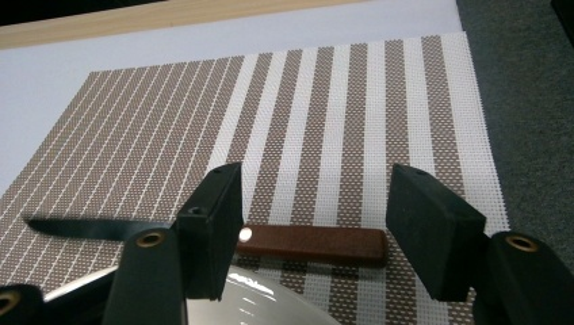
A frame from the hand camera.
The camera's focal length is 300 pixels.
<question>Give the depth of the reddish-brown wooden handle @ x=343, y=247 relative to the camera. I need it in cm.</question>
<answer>12.6 centimeters</answer>
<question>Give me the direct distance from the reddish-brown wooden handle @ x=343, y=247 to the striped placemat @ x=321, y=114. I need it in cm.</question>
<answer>8.3 centimeters</answer>
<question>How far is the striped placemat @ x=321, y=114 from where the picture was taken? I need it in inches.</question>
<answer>7.0 inches</answer>
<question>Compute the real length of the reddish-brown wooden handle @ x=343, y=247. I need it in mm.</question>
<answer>61 millimeters</answer>
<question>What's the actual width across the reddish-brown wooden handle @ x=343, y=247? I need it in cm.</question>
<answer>1.5 centimeters</answer>
